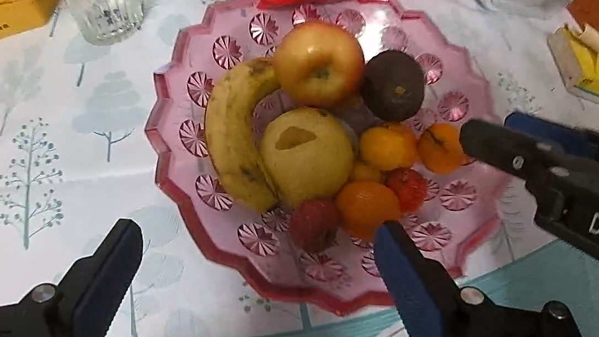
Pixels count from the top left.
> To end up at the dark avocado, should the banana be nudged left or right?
right
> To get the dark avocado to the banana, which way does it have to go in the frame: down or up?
down
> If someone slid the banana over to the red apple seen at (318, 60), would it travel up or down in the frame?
up
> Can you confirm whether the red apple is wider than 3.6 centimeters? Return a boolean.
true
